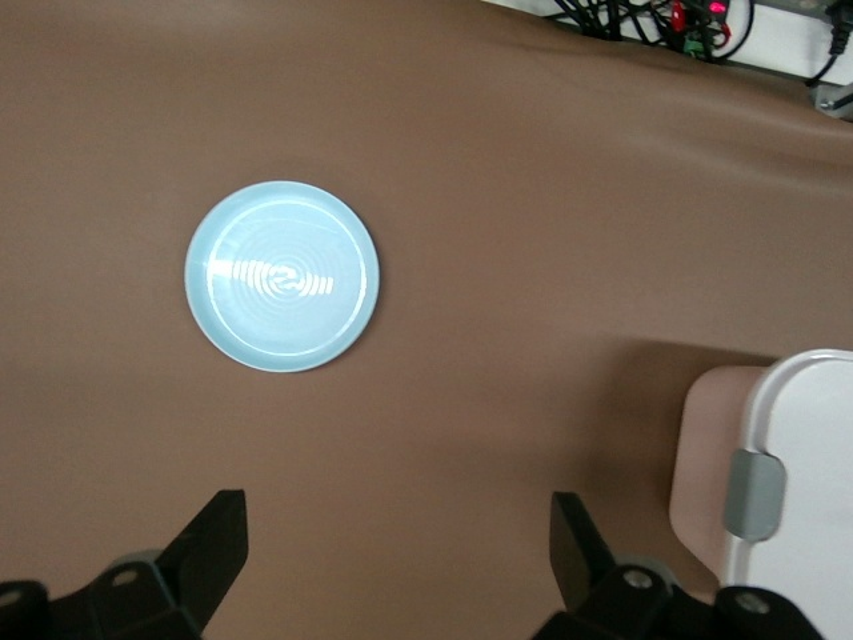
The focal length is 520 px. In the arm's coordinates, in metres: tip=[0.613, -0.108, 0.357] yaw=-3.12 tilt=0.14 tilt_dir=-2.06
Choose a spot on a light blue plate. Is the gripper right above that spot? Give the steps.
Light blue plate: at (283, 263)
Where the gripper would land: (398, 398)
Offset right in the image ≈ -0.111 m
Offset up in the image ≈ 0.136 m
Image right, in the arm's axes = (cos(yaw), sin(yaw)) = (cos(-3.12), sin(-3.12)) = (-1.000, -0.022)
Image up, in the arm's axes = (-sin(yaw), cos(yaw)) = (0.022, -1.000)
Move = offset right × image right + offset up × image up = -0.111 × (-1.000, -0.022) + 0.136 × (0.022, -1.000) = (0.114, -0.134) m
Target = tip + move = (0.613, -0.108) + (0.114, -0.134) = (0.727, -0.242) m
Length of the move = √(0.114² + (-0.134)²) = 0.176 m
Lined up (within 0.02 m)? 0.176 ≥ 0.02, so no
